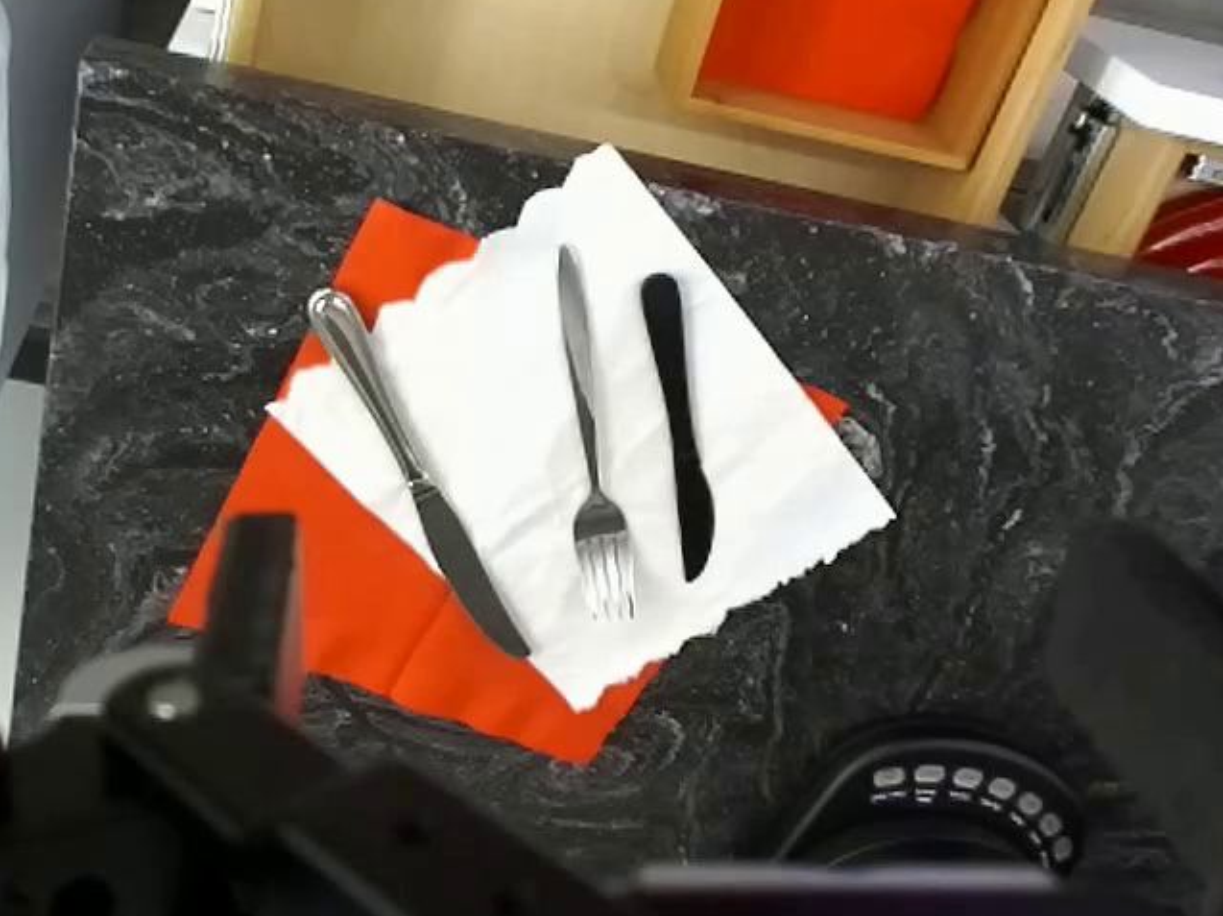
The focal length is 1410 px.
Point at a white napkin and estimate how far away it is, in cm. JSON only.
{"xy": [467, 338], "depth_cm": 63.3}
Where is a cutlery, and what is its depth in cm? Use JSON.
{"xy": [605, 550], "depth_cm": 69.3}
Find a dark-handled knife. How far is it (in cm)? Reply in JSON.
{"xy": [665, 310], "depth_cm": 62.8}
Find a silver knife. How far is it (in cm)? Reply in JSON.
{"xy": [340, 333], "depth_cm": 62.8}
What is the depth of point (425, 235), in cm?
60.9
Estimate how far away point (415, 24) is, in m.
0.716
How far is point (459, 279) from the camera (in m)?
0.618
